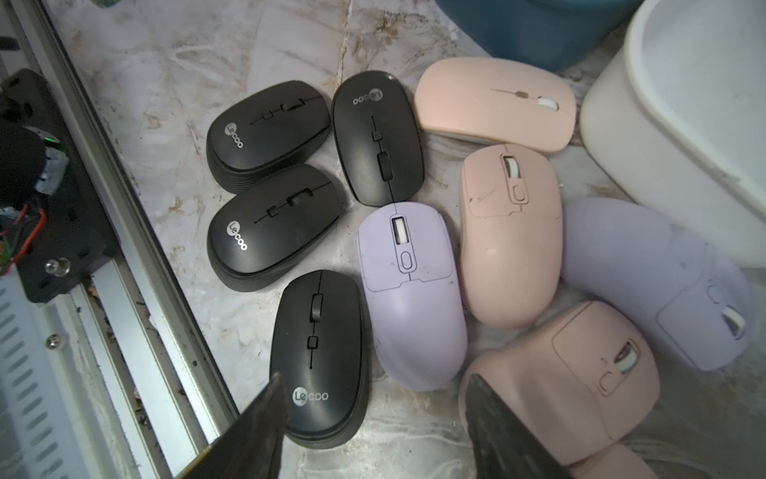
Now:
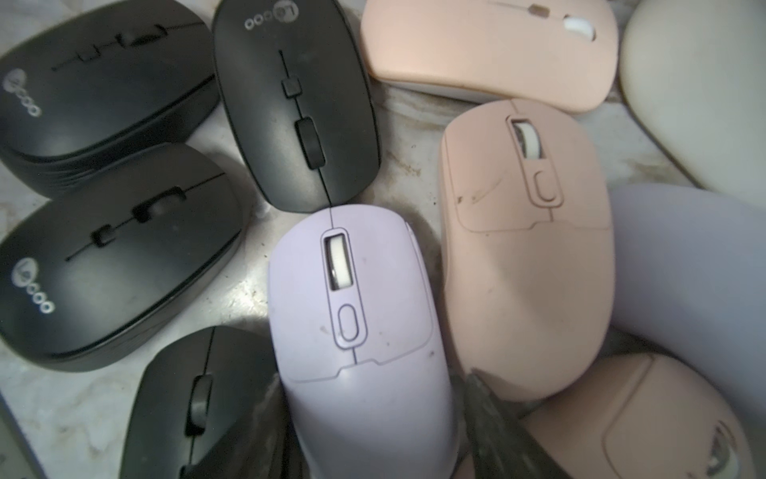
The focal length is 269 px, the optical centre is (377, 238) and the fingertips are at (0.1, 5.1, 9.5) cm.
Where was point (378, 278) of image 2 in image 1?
[423, 240]
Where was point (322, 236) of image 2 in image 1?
[391, 217]
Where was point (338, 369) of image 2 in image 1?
[400, 283]
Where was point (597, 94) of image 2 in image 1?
[561, 141]
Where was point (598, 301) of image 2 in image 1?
[549, 259]
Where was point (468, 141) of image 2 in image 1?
[477, 167]
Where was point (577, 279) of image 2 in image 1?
[536, 244]
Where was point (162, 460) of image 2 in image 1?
[297, 334]
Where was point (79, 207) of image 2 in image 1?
[259, 195]
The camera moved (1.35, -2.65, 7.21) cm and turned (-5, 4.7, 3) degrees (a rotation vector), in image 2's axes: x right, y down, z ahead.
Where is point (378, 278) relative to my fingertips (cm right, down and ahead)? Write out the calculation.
Match in image 1: (423, 240)
Lens distortion: small
Without the rotation = (423, 240) rotated by (5, -4.7, -3) degrees = (400, 215)
Disparity in y = 215 − 278 = -63 px
Pixels from centre = 215 − 238 = -23 px
Depth = (focal length × move down − pixels from centre × move ahead) ÷ disparity = (269 × (-2.65) − (-23) × 7.21) ÷ (-63) = (-712.85 − (-165.83)) ÷ (-63) = -547.02 ÷ (-63) = 8.7 cm
Right of the camera = (x − centre x) × depth ÷ focal length = (378 − 377) × 8.7 ÷ 269 = 0.0 cm
Down from the camera = (y − centre y) × depth ÷ focal length = (278 − 238) × 8.7 ÷ 269 = 1.3 cm
Offset = (right, down, depth) − fingertips = (0.0, 1.3, 8.7) − (0.1, 5.1, 9.5) = (-0.1, -3.8, -0.8) cm
Would the fingertips close on that exact spot? no
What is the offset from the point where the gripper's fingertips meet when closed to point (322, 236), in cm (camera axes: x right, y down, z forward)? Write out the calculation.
Match in image 1: (391, 217)
Lens distortion: small
Without the rotation = (391, 217) rotated by (5, -4.7, -3) degrees = (367, 193)
Disparity in x = 367 − 322 = 45 px
Pixels from centre = 367 − 377 = -10 px
Depth = (focal length × move right − pixels from centre × move ahead) ÷ disparity = (269 × 1.35 − (-10) × 7.21) ÷ 45 = (363.15 − (-72.1)) ÷ 45 = 435.25 ÷ 45 = 9.7 cm
Right of the camera = (x − centre x) × depth ÷ focal length = (322 − 377) × 9.7 ÷ 269 = -2.0 cm
Down from the camera = (y − centre y) × depth ÷ focal length = (236 − 238) × 9.7 ÷ 269 = -0.1 cm
Offset = (right, down, depth) − fingertips = (-2.0, -0.1, 9.7) − (0.1, 5.1, 9.5) = (-2.1, -5.2, 0.2) cm
Would the fingertips close on that exact spot? no
